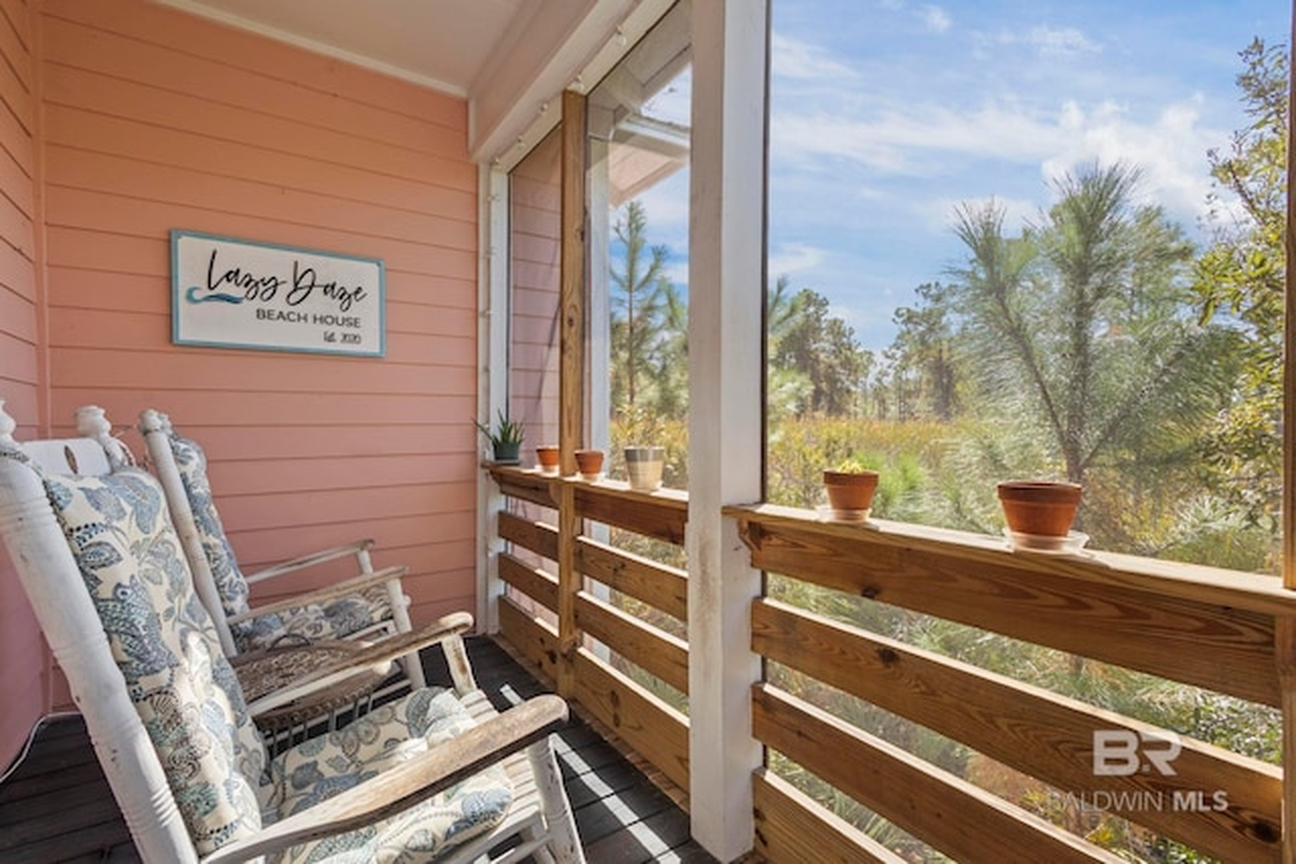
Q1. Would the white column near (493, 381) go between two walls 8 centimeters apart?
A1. No

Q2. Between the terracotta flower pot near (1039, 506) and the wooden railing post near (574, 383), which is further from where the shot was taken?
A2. The wooden railing post

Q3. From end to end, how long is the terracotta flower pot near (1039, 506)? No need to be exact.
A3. 14 centimeters

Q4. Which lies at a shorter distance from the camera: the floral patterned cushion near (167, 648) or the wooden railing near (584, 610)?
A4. The floral patterned cushion

